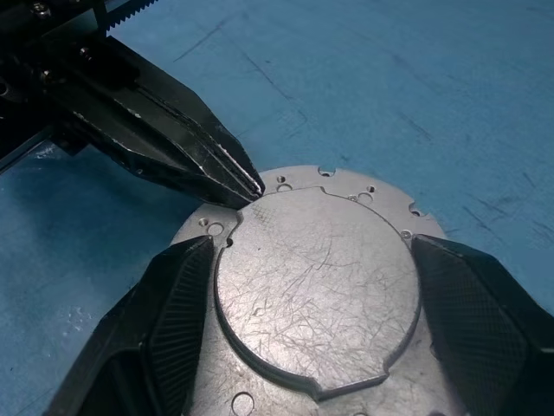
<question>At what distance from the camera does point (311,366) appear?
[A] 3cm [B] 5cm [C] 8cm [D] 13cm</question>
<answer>C</answer>
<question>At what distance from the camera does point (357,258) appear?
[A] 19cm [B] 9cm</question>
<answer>B</answer>
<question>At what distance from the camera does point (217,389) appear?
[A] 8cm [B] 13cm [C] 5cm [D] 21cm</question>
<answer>A</answer>
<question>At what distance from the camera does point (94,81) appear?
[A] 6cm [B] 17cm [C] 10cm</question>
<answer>C</answer>
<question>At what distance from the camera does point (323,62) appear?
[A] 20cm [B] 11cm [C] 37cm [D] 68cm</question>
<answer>A</answer>
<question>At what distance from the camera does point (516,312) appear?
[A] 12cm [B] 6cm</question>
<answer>B</answer>
